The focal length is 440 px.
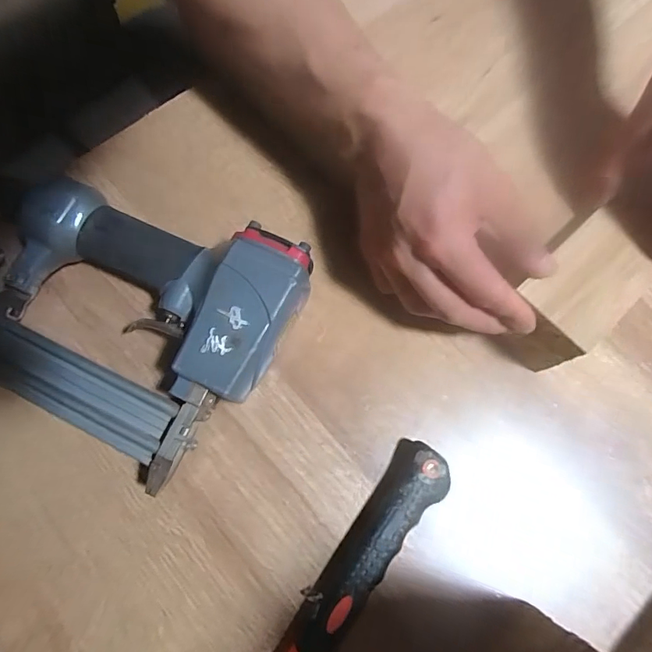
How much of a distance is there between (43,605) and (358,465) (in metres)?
0.209

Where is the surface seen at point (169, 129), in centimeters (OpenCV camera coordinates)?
(-13.3, -16.7, 36.1)

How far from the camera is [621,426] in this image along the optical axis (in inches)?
12.68

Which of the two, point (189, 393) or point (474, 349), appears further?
point (474, 349)

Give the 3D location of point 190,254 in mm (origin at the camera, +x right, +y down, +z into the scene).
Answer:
(-90, -47, 285)

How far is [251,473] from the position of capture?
11.52 inches

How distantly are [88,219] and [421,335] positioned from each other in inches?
9.60

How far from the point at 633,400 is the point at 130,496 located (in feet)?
1.139

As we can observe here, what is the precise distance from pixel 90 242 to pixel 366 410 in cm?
21.7

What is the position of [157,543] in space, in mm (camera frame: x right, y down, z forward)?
(-107, 136, 278)

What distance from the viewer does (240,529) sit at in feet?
0.931

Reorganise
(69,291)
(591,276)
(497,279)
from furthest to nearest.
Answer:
(69,291) → (591,276) → (497,279)

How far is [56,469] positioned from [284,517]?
0.152m

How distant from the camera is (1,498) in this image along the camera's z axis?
0.273 m

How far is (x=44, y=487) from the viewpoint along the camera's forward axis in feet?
0.916

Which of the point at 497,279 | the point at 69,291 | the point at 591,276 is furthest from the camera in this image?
the point at 69,291

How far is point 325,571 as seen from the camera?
278 millimetres

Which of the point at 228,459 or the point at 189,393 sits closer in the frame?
the point at 189,393

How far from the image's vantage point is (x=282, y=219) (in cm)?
34.1

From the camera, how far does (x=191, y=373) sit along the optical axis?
254mm

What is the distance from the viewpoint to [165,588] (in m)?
0.272

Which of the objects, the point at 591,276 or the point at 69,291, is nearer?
the point at 591,276

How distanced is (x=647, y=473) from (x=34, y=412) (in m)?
0.415
